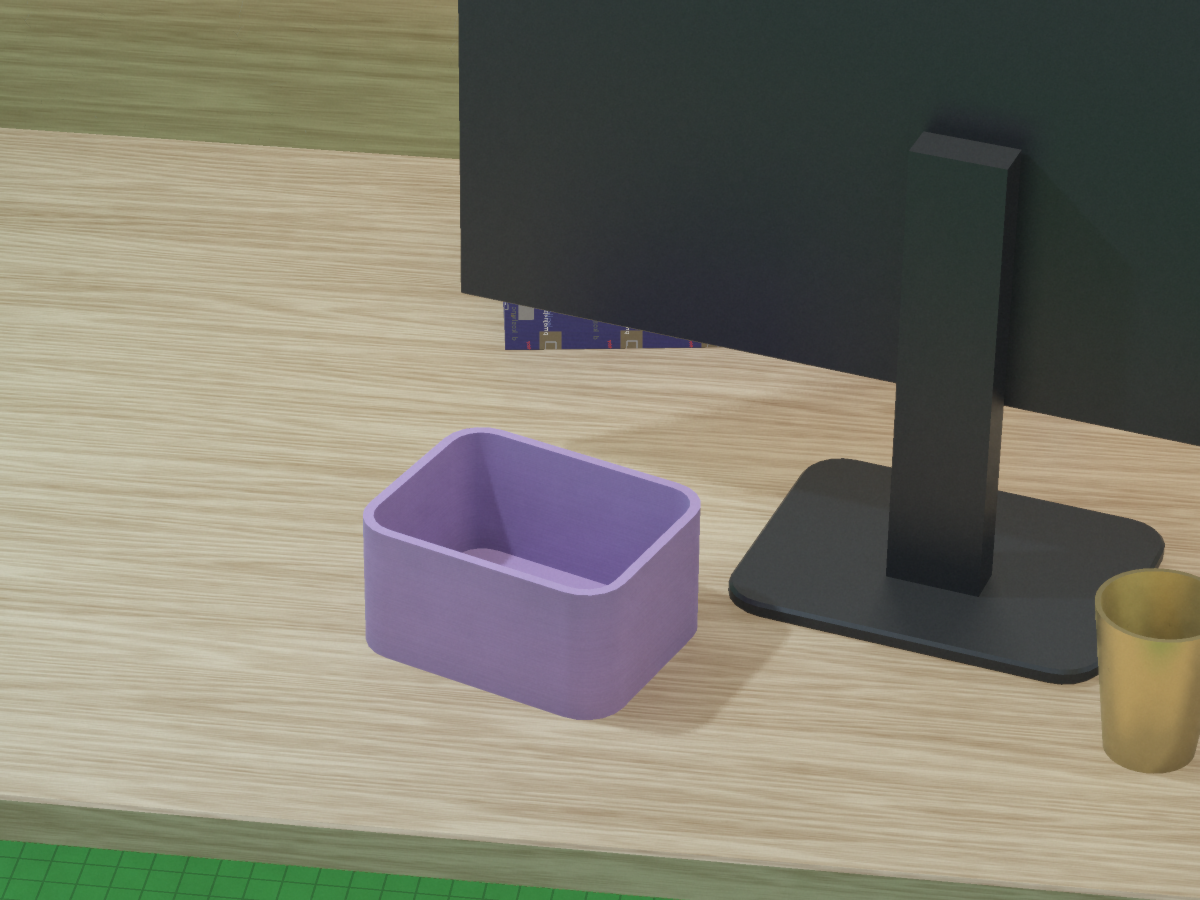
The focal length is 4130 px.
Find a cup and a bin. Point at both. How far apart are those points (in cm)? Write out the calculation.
Cup: at (1149, 668), depth: about 215.3 cm
Bin: at (544, 537), depth: about 235.0 cm
Gap across the image: about 32.4 cm
Depth gap = 235.0 - 215.3 = 19.7 cm
Straight-line distance = sqrt(gap across the image^2 + depth gap^2) = sqrt(32.4^2 + 19.7^2) = 37.9 cm
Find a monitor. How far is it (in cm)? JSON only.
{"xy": [873, 252], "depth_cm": 227.1}
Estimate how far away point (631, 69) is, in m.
2.273
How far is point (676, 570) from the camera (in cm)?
225.9
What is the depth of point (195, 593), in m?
2.337
